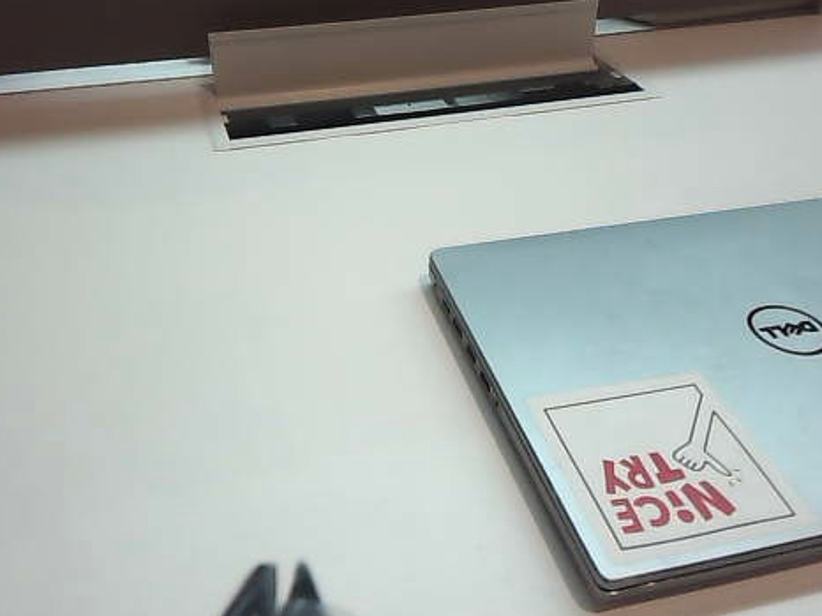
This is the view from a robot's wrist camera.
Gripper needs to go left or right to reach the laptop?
It's right for the laptop.
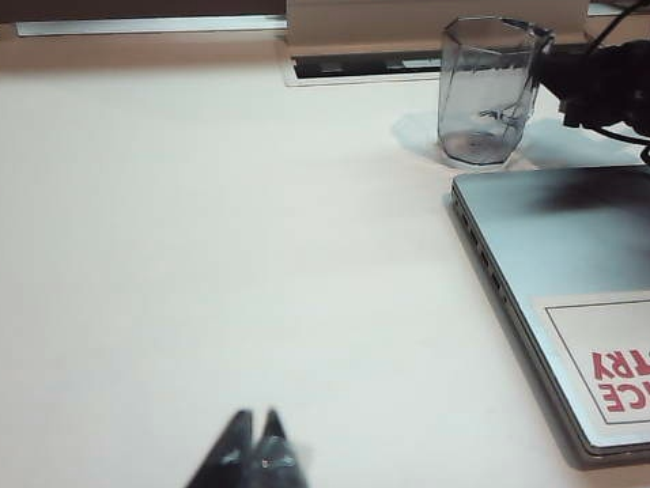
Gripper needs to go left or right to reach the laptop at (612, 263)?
It's right for the laptop.
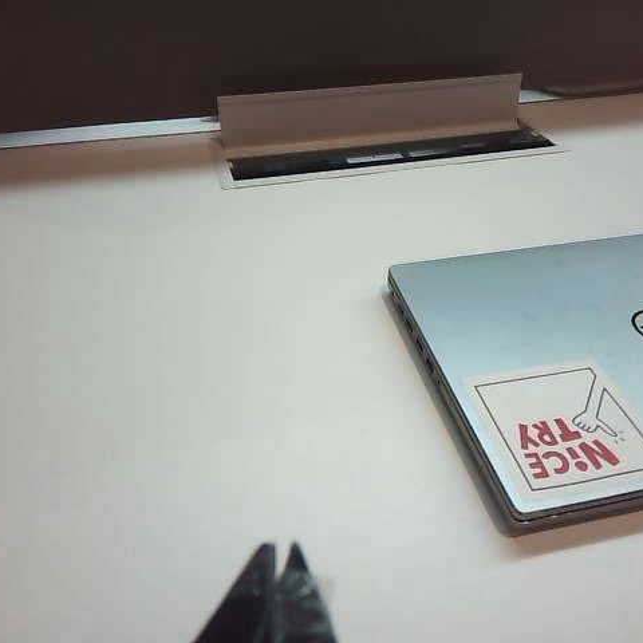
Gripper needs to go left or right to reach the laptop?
It's right for the laptop.
